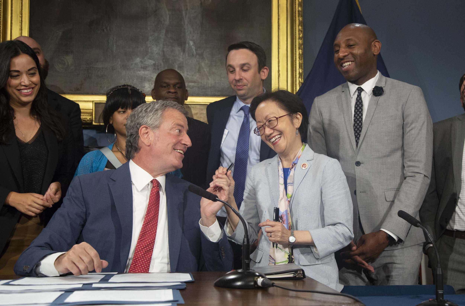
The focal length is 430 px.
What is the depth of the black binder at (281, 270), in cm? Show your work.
Opposite edges: (251, 268), (305, 277)
Real span parallel to the image plane ≈ 21.4 cm
Apparent span = √((305 - 251)² + (277 - 268)²) = 55 px
Depth = focal length × real span / apparent span = 430 × 21.4 / 55 = 167.3 cm
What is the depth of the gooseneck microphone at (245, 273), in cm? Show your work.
Opposite edges: (189, 185), (271, 285)
Real span parallel to the image plane ≈ 46.4 cm
Apparent span = √((271 - 189)² + (285 - 185)²) = 129 px
Depth = focal length × real span / apparent span = 430 × 46.4 / 129 = 154.7 cm
